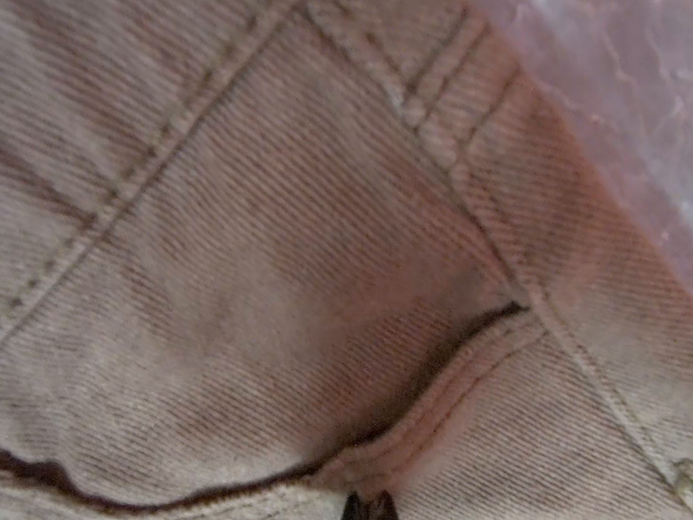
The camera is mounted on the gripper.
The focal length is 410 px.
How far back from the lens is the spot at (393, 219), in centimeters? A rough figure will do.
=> Approximately 8 cm.
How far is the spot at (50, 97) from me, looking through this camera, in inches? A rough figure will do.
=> It's 3 in away.
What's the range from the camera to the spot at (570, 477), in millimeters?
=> Roughly 92 mm from the viewpoint.
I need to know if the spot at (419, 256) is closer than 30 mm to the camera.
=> no
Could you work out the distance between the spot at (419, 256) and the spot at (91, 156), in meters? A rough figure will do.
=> roughly 0.06 m
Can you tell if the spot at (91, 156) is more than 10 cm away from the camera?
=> no
